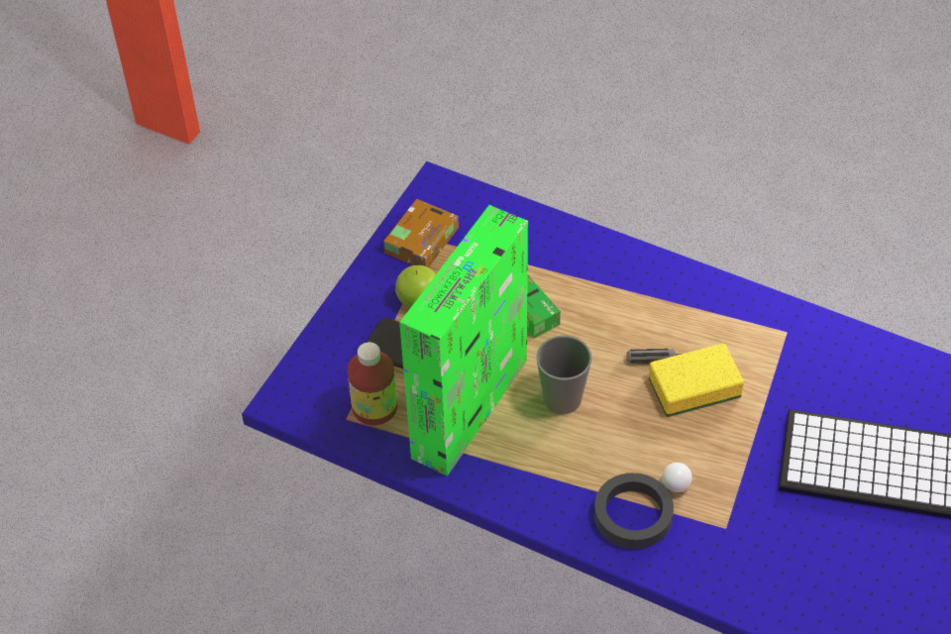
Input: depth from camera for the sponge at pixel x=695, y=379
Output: Around 2.41 m.
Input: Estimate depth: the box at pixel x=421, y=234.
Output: Around 2.60 m.
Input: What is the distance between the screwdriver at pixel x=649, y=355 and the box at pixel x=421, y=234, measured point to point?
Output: Around 0.40 m.
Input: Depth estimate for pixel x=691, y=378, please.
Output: Around 2.41 m.
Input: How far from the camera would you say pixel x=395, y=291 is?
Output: Around 2.57 m.
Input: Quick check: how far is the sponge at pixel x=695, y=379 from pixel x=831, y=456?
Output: Around 0.21 m.
